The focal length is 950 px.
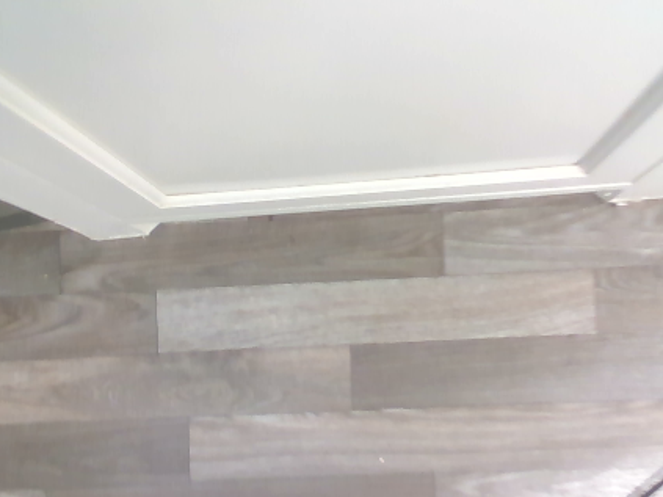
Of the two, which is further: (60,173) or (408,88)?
(60,173)

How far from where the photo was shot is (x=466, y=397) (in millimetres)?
942

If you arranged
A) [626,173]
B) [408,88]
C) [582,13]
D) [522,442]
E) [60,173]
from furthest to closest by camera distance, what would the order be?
[522,442], [626,173], [60,173], [408,88], [582,13]

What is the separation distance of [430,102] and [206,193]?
0.952 feet

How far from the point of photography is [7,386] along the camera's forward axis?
3.173ft

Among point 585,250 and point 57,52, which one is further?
point 585,250

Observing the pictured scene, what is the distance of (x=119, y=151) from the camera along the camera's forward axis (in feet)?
2.178

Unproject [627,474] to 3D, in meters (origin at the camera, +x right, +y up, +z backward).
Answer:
(0.289, -0.221, -0.927)

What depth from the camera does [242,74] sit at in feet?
1.692

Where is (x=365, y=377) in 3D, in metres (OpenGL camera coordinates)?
(0.035, -0.130, -0.949)

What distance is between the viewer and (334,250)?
3.156 ft

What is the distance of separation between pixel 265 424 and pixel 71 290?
0.793 ft

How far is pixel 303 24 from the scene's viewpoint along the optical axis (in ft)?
1.482

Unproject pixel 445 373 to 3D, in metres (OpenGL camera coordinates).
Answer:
(0.114, -0.126, -0.946)

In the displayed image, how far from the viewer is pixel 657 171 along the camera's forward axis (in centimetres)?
80.3

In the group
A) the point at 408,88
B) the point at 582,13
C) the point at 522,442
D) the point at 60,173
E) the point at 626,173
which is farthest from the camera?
the point at 522,442

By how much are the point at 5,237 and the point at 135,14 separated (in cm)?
61.3

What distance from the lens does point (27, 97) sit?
52.7 cm

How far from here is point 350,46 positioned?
487mm

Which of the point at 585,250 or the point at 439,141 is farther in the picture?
the point at 585,250

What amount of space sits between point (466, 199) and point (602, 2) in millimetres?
433

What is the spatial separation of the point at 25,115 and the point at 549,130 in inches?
14.12

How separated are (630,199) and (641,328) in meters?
0.127
